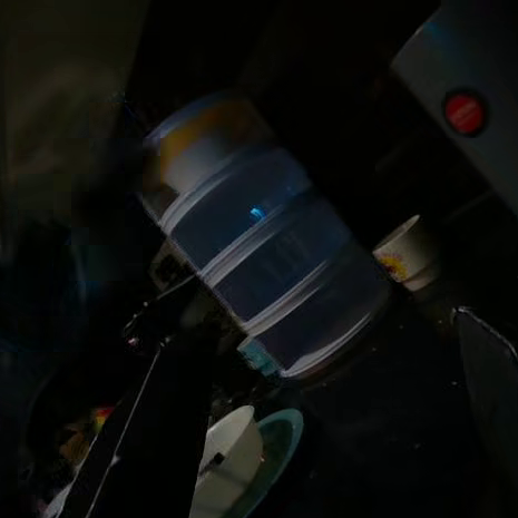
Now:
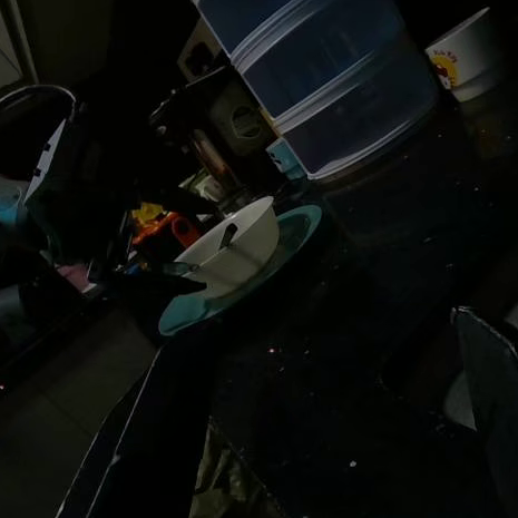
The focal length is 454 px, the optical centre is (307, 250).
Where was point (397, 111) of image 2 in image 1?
[357, 306]
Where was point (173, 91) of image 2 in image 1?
[145, 304]
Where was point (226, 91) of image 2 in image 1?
[195, 298]
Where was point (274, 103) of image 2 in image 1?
[244, 309]
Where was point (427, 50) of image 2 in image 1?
[374, 252]
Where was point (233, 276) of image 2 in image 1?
[218, 502]
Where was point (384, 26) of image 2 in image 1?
[335, 237]
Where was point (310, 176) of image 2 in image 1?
[284, 373]
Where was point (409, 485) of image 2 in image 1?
out of view
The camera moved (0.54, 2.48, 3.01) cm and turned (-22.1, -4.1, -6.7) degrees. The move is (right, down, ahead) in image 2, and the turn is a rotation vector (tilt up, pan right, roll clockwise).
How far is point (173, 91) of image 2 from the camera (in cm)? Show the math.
Match in image 1: (145, 304)
Lens distortion: small
With the camera's turn undone = (145, 304) rotated by (22.1, 4.1, 6.7) degrees = (181, 109)
Shift in y = 109 − 91 = 18 px
Pixels from centre = 109 − 250 = -141 px
Depth = (focal length × move down − pixels from centre × move ahead) / shift = (454 × 2.48 − (-141) × 3.01) / 18 = (1125.92 − (-424.41)) / 18 = 1550.33 / 18 = 86.1 cm
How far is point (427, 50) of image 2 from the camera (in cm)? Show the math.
Match in image 1: (374, 252)
Lens distortion: small
With the camera's turn undone = (374, 252) rotated by (22.1, 4.1, 6.7) degrees = (424, 78)
Shift in y = 78 − 50 = 28 px
Pixels from centre = 78 − 250 = -172 px
Depth = (focal length × move down − pixels from centre × move ahead) / shift = (454 × 2.48 − (-172) × 3.01) / 28 = (1125.92 − (-517.72)) / 28 = 1643.64 / 28 = 58.7 cm
